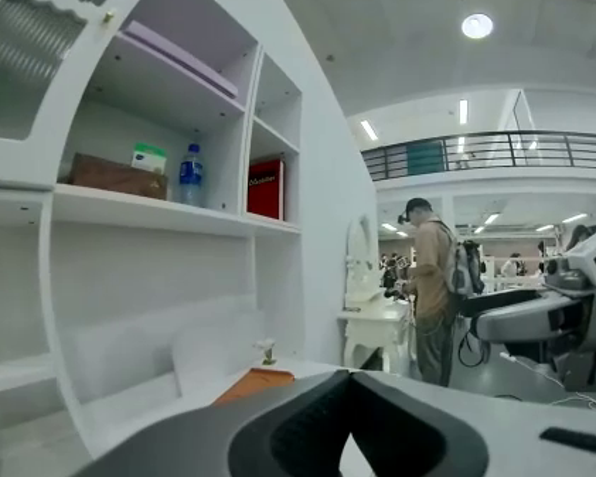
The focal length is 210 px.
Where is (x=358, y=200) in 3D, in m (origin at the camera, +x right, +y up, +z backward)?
(0.583, 0.388, -2.040)

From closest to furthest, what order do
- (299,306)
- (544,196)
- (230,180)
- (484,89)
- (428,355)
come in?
(230,180) < (299,306) < (428,355) < (544,196) < (484,89)

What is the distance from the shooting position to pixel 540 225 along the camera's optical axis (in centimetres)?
278.8

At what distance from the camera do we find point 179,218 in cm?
49.5

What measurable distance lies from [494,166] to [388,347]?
408.6 cm

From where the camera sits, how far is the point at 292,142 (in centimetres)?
83.6

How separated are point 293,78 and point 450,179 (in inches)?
152.83

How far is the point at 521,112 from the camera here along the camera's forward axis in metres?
2.881

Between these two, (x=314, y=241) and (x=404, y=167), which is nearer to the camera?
(x=314, y=241)

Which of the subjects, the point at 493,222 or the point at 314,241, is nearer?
the point at 314,241

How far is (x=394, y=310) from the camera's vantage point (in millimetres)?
1467

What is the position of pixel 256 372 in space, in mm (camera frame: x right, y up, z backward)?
(-137, -386, -560)

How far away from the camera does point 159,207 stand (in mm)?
384

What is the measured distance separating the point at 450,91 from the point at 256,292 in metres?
5.271

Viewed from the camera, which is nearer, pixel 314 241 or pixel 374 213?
pixel 314 241

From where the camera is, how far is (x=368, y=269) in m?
1.891

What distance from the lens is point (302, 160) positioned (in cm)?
82.7

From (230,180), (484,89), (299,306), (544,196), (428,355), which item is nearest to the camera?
(230,180)

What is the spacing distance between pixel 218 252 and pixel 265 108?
2.187 feet

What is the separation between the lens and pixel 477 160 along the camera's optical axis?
3.155 meters

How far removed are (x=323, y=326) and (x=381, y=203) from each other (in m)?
3.519

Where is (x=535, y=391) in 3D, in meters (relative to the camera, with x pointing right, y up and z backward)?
(2.207, -1.429, -0.892)

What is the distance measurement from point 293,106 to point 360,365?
200.1 centimetres
